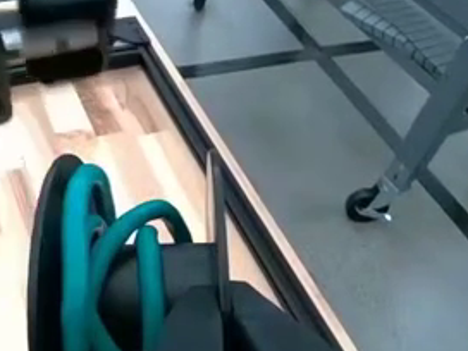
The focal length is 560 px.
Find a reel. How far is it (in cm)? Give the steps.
Position in the image: (107, 283)
Opposite edges: (28, 288), (228, 283)
Apparent size = √((228 - 28)² + (288 - 283)²) = 200 px
Actual size ≈ 3.9 cm
Depth = focal length · actual size / apparent size = 560 · 3.9 / 200 = 10.9 cm
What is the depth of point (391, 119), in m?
1.984
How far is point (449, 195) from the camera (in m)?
1.772
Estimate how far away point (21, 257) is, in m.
0.540
